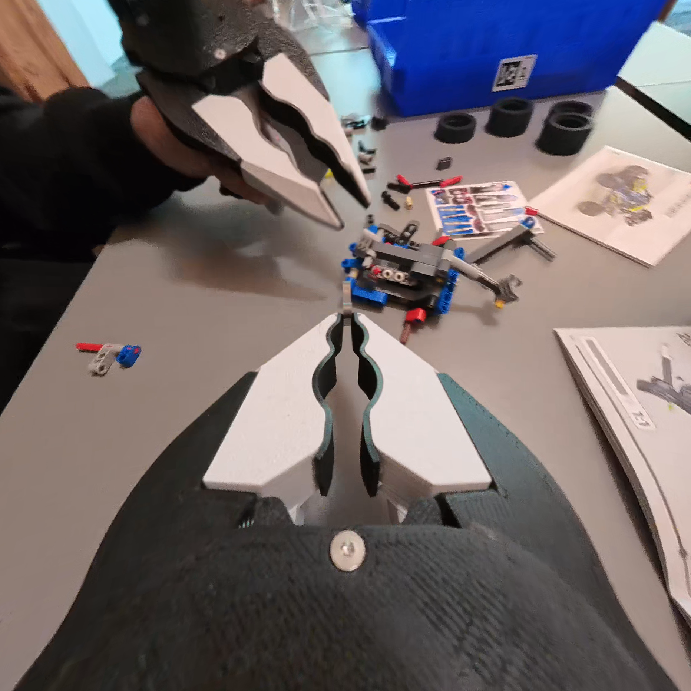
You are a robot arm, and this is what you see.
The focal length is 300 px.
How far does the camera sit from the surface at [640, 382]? Depth: 16.6 centimeters.
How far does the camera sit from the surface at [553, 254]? Depth: 22.5 centimeters.
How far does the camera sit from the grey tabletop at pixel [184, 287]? Depth: 24.6 centimeters.
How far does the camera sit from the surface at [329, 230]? Depth: 26.9 centimeters.
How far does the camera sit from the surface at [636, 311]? Depth: 19.7 centimeters.
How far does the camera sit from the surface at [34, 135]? Depth: 24.5 centimeters.
